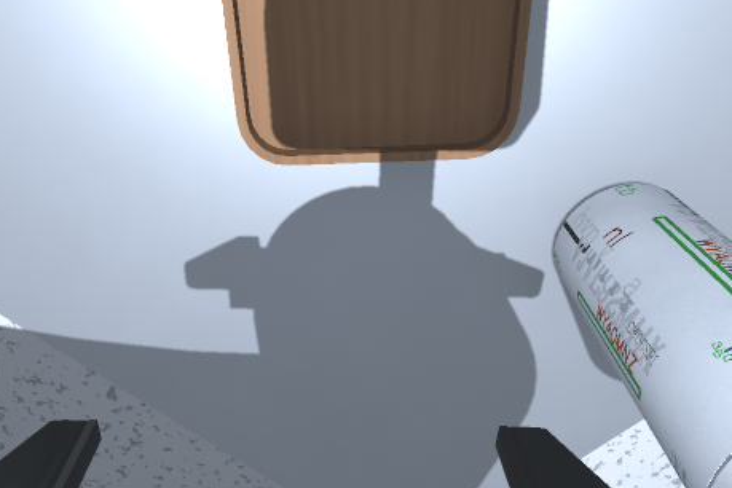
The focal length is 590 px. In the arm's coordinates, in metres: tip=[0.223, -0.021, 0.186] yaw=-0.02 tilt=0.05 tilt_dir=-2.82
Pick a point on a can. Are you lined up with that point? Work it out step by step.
Can: at (662, 326)
Spot straight below the gripper: (335, 141)
Offset right in the image ≈ 0.095 m
Offset up in the image ≈ -0.026 m
Image right, in the arm's axes = (cos(yaw), sin(yaw)) = (cos(-0.02), sin(-0.02)) = (1.000, -0.020)
Image up, in the arm's axes = (-sin(yaw), cos(yaw)) = (0.020, 1.000)
Move = offset right * image right + offset up * image up = 0.095 * (1.000, -0.020) + (-0.026) * (0.020, 1.000) = (0.094, -0.028) m
Target = tip + move = (0.223, -0.021) + (0.094, -0.028) = (0.317, -0.049) m
Length of the move = sqrt(0.094^2 + (-0.028)^2) = 0.098 m
Lined up (within 0.02 m)? 0.098 >= 0.02, so no
